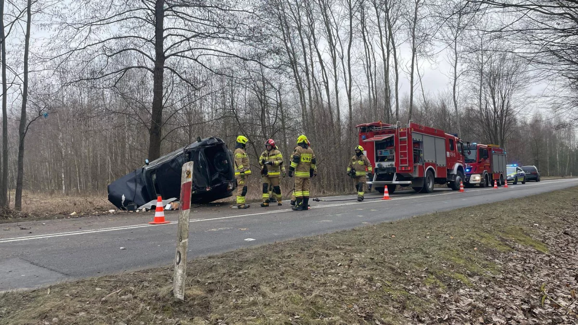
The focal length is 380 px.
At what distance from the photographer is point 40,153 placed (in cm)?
3170

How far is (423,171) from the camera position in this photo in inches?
671

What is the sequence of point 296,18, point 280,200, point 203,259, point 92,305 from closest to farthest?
1. point 92,305
2. point 203,259
3. point 280,200
4. point 296,18

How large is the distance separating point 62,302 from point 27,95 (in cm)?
1076

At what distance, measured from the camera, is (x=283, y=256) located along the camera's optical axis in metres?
4.44

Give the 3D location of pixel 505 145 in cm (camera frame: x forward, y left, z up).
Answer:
(5606, -3198, 249)

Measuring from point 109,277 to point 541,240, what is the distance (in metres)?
7.63

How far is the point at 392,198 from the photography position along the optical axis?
48.5 ft

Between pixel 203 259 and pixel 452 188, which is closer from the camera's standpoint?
pixel 203 259

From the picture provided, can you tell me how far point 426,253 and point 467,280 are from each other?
580 mm

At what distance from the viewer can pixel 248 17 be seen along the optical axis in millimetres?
13031

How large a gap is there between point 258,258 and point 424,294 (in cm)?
183

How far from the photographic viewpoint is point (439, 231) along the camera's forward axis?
6.44 m

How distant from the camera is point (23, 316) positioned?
8.70 feet

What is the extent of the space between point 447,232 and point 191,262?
433cm

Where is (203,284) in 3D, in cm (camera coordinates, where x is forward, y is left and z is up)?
(339, 77, -109)

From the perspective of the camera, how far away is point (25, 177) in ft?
95.4

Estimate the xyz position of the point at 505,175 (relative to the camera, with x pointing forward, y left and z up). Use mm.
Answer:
(27031, -15455, -892)

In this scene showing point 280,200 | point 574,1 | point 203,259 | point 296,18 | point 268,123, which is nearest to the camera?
point 203,259

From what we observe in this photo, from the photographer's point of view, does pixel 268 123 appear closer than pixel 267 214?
No

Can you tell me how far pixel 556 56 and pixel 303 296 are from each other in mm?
11231

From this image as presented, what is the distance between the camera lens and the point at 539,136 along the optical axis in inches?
2367
